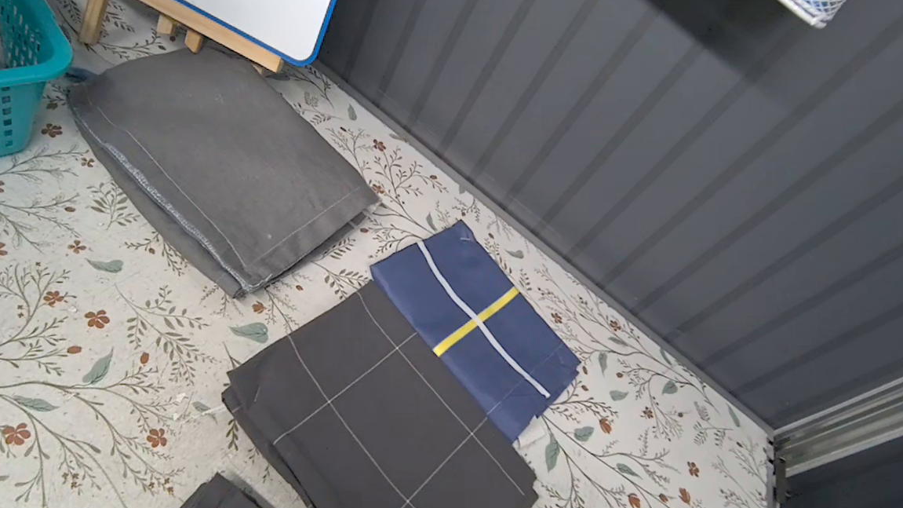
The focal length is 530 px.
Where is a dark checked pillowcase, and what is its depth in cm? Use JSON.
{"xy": [411, 480], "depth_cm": 42.8}
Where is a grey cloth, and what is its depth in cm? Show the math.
Position in the image: (234, 177)
Edges: (139, 59), (303, 257)
Apparent size = √((303 − 139)² + (257 − 59)²) = 257 px
Actual size ≈ 25.6 cm
Distance from the camera = focal length × actual size ÷ apparent size = 530 × 25.6 ÷ 257 = 52.8 cm
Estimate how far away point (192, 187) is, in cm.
48.6
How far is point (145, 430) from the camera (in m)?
0.389
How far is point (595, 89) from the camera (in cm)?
59.5
